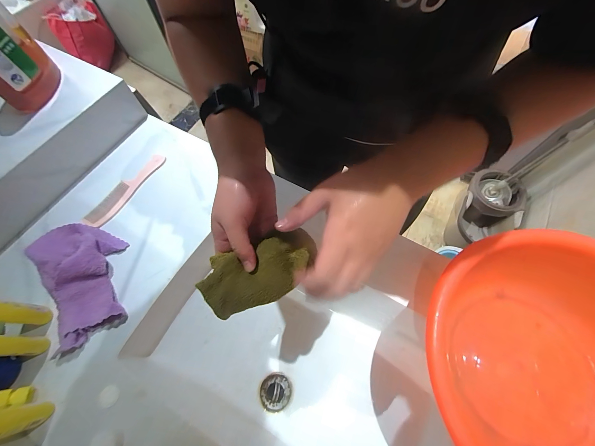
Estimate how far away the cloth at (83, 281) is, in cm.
47.0
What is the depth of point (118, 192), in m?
0.555
